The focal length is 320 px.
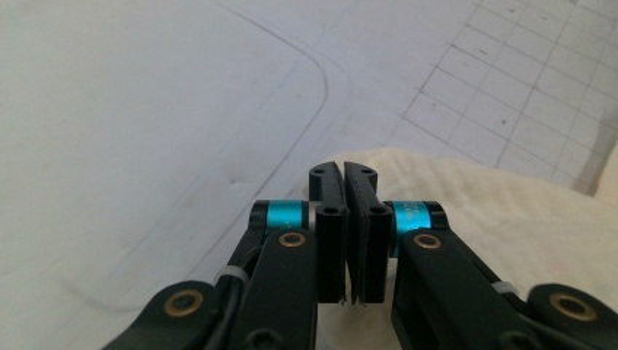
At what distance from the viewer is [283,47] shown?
16.9 cm

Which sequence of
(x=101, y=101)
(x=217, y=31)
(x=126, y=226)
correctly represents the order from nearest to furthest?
(x=126, y=226) < (x=101, y=101) < (x=217, y=31)

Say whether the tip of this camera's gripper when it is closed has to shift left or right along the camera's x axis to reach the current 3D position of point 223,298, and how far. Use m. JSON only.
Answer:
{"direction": "left", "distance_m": 0.026}

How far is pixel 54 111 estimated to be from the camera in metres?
0.15

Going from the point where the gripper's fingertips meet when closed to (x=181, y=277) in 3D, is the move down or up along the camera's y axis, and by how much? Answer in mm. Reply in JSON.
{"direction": "down", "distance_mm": 32}

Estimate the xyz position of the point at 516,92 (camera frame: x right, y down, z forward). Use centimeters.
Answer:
(10.9, -4.3, 16.5)

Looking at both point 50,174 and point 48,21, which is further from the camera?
point 48,21

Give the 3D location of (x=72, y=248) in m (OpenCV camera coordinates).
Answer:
(-0.093, 0.029, 0.123)

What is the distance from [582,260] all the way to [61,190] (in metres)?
0.22

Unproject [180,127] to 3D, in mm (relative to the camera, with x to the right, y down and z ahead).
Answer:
(-60, -22, 146)

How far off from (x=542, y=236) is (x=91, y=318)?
0.595 feet

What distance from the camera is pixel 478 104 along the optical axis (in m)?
0.16

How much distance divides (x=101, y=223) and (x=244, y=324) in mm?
107

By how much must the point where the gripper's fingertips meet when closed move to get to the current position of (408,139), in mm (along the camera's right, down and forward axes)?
(38, -24, 37)

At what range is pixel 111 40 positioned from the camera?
0.542ft

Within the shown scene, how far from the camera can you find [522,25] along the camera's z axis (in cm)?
18.6

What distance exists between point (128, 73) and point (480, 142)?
6.93 inches

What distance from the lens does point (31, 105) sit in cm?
14.7

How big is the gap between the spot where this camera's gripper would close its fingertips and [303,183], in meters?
0.03

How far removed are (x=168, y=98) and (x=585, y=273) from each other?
0.20 metres

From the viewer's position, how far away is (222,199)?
134 millimetres

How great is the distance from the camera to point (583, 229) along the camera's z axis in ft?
0.45

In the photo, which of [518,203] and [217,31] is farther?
[217,31]

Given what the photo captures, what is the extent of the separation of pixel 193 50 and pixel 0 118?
92 mm

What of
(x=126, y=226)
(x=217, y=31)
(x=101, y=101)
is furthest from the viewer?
(x=217, y=31)

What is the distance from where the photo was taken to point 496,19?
0.19 meters
